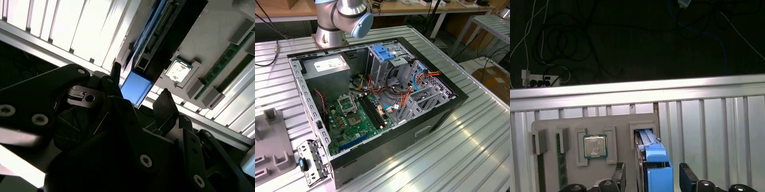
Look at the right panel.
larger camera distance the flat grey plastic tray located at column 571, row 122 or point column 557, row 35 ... Point column 557, row 35.
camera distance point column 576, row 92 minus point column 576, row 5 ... -0.84 m.
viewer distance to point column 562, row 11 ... 1.14 m.
